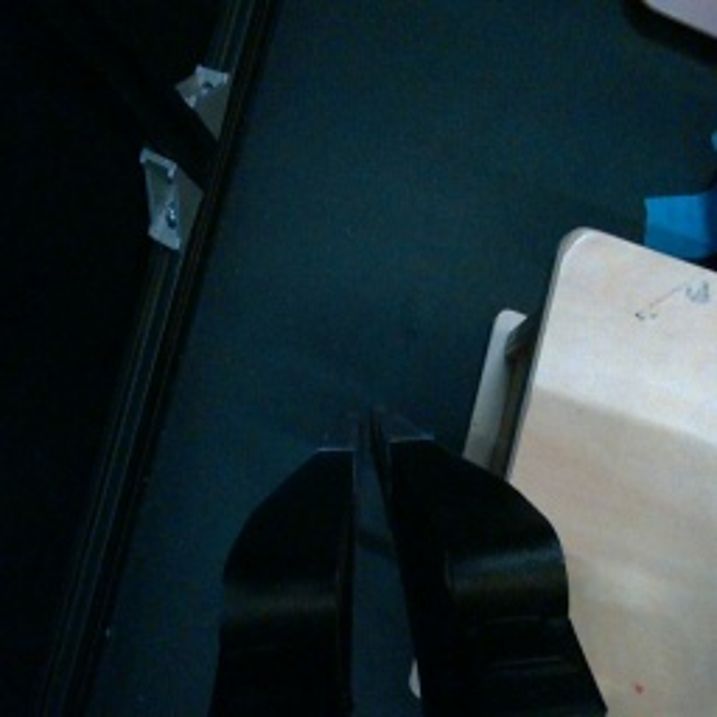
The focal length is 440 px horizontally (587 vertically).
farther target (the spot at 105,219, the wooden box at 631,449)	spot at 105,219
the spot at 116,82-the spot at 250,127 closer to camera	spot at 116,82
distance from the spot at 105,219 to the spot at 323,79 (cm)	13
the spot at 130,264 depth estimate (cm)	23
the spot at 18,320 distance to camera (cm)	18
